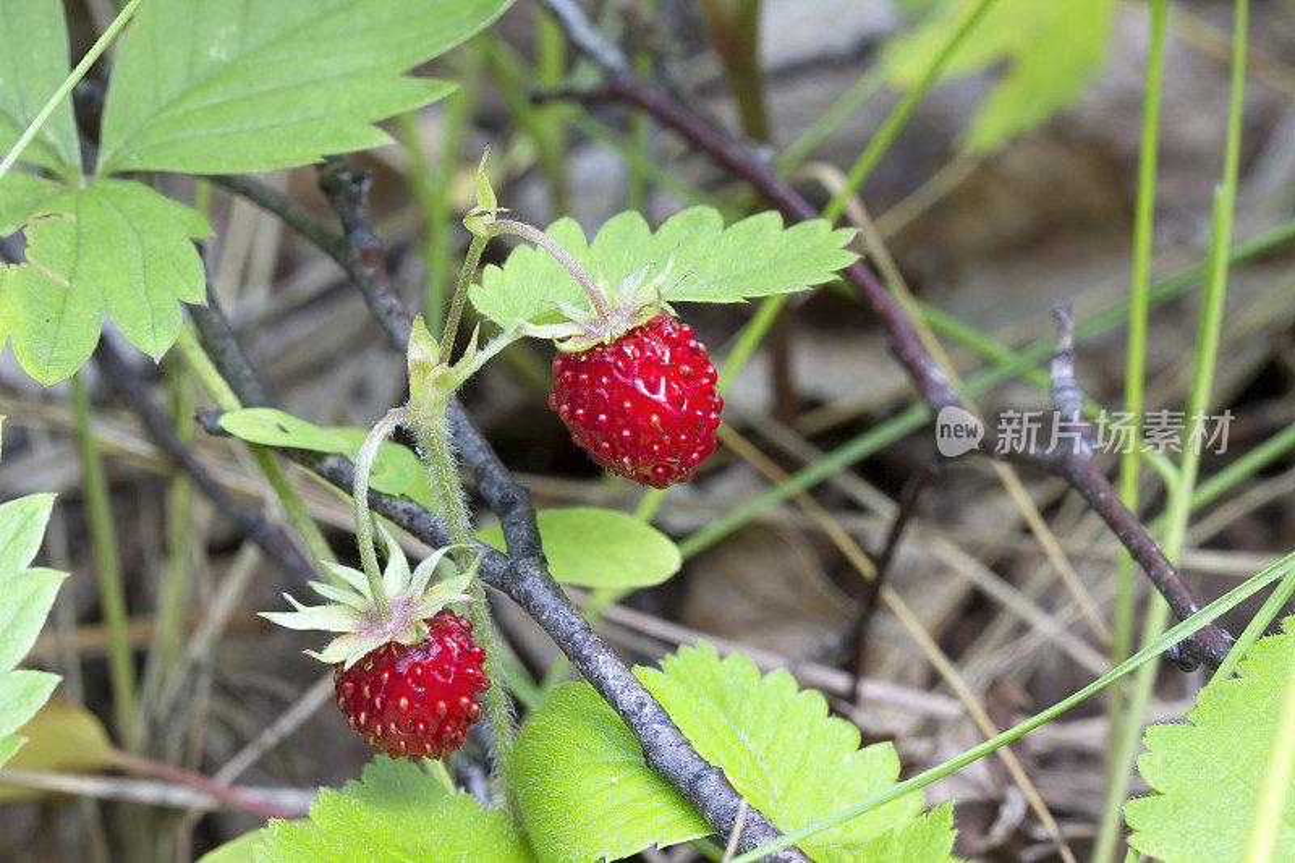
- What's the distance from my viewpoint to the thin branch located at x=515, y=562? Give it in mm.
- 141 mm
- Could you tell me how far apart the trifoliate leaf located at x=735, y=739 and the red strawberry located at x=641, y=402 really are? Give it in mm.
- 29 mm
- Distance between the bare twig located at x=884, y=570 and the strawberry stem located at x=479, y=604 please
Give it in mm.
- 67 mm
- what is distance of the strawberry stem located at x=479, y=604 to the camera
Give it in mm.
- 133 mm
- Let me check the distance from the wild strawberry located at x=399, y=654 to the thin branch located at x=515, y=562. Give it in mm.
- 15 mm
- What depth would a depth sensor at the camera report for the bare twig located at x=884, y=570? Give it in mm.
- 188 mm
